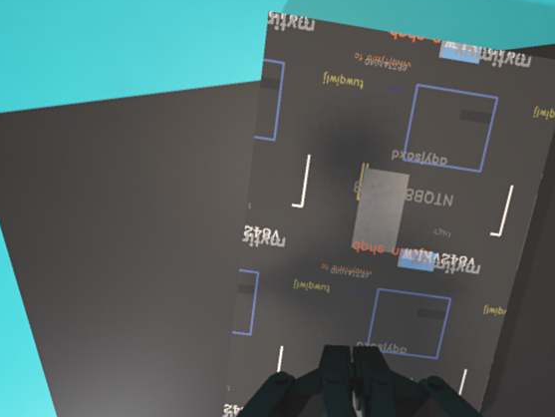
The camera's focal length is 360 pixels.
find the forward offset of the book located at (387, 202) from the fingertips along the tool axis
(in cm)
9.0 centimetres
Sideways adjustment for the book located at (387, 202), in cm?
right by 2.7 centimetres
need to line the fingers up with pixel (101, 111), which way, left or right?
left
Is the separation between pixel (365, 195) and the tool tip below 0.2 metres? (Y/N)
Y
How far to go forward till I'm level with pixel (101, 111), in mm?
94 millimetres
